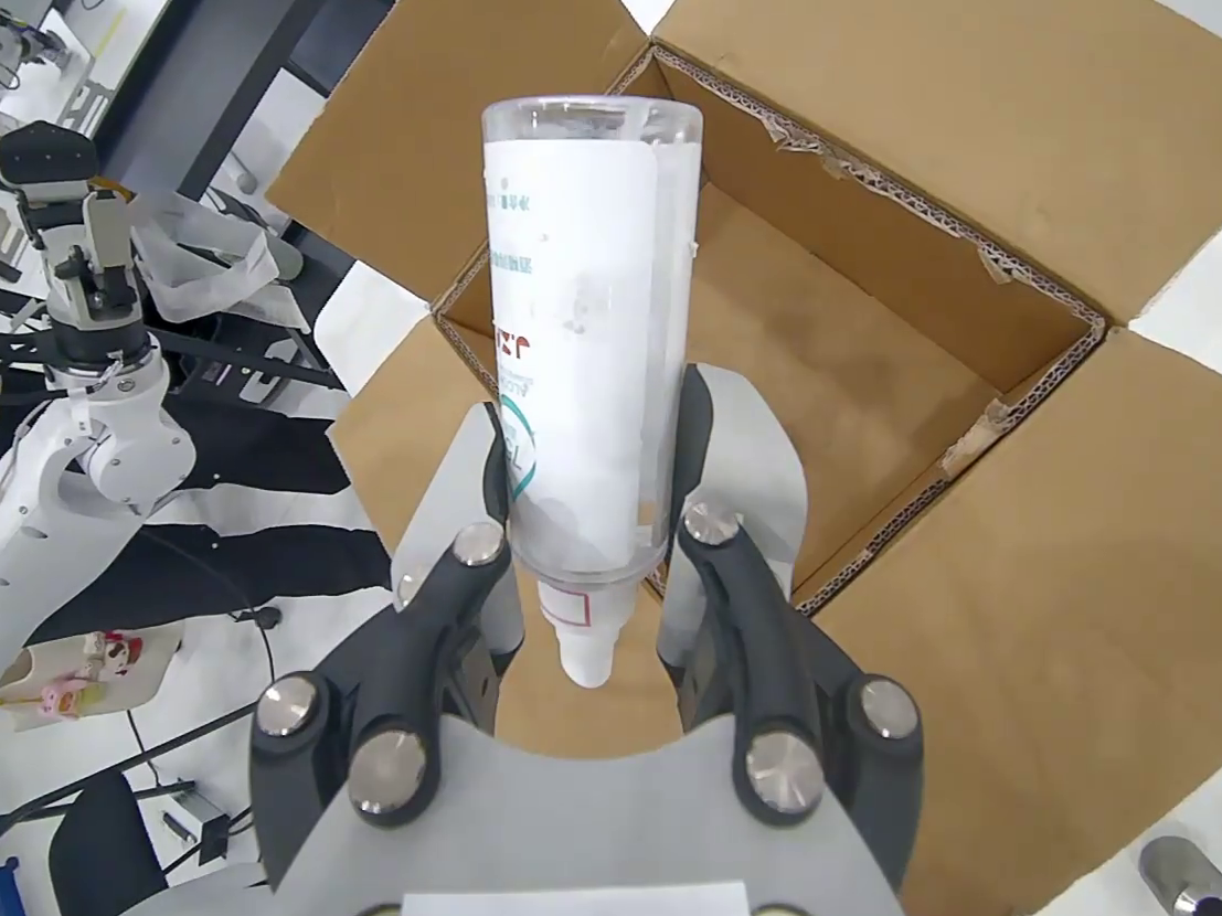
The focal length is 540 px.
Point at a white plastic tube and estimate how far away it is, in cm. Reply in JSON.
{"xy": [590, 183], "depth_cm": 8.6}
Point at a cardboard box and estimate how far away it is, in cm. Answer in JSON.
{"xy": [967, 147], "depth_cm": 25.6}
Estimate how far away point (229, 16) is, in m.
0.676
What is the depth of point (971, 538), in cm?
22.1
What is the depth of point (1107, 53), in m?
0.230
